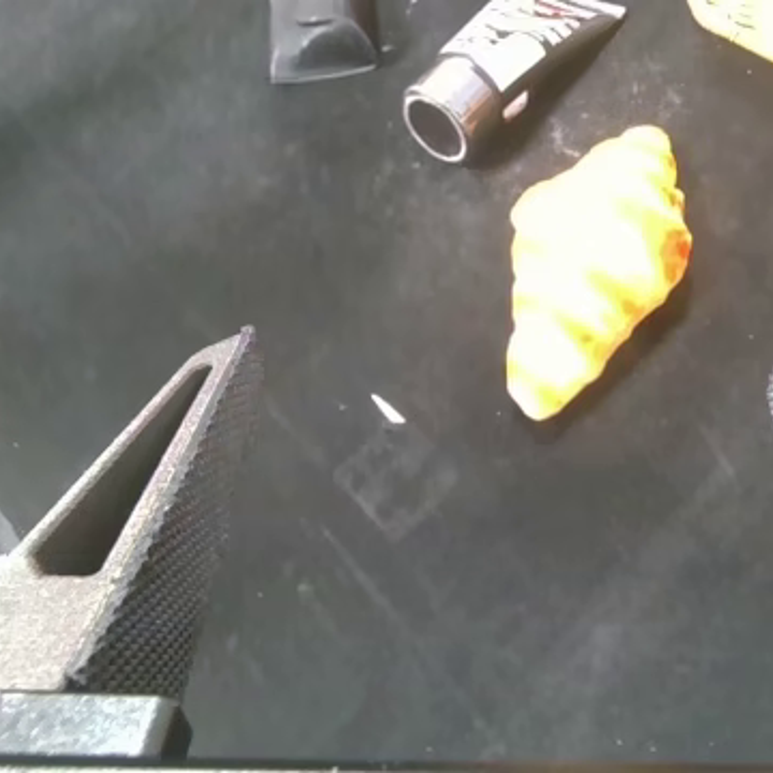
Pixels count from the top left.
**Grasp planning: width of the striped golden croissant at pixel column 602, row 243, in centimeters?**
approximately 8.1 cm

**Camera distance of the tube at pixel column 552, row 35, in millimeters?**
approximately 375 mm

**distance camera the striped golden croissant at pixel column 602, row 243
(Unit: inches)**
approximately 12.0 in

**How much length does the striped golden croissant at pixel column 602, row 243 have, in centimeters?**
approximately 12.1 cm

